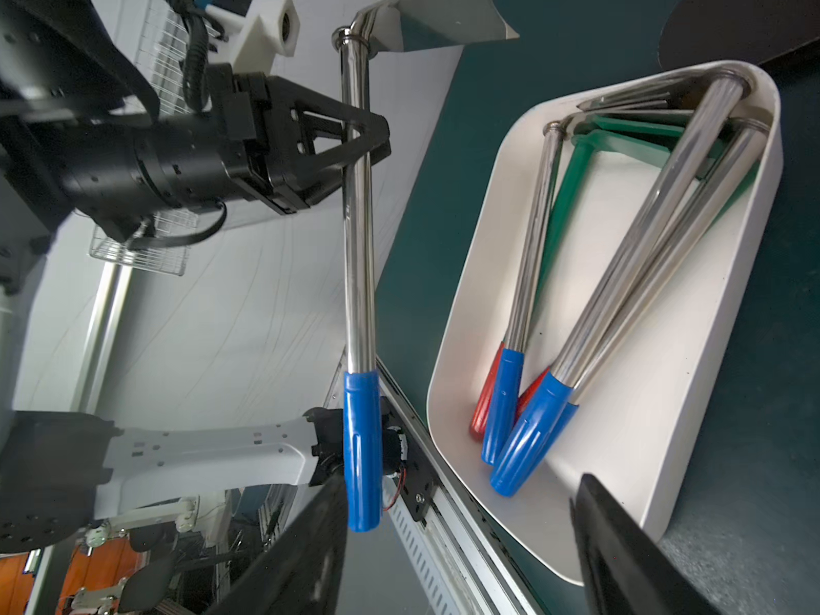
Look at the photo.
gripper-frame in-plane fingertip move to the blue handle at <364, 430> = left 6.5 centimetres, down 9.8 centimetres
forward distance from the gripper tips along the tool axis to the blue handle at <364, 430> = 11.7 centimetres
